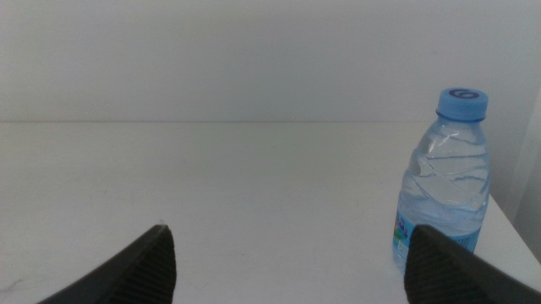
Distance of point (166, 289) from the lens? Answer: About 10.9 cm.
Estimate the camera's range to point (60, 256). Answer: About 35.6 cm.
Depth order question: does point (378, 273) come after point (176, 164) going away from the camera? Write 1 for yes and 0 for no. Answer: 0
